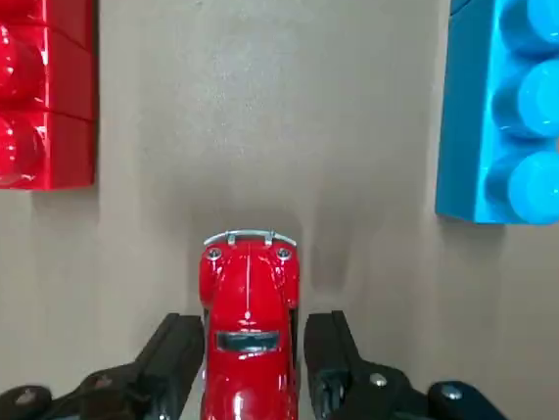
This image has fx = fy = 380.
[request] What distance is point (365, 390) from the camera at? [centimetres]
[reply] About 9.3 cm.
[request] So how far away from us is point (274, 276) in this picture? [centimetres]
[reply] About 15.3 cm.
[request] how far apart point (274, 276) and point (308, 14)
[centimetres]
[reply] About 12.2 cm.
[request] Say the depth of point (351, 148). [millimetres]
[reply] About 184 mm.
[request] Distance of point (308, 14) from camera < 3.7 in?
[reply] No.
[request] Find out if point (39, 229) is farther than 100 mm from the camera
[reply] Yes.
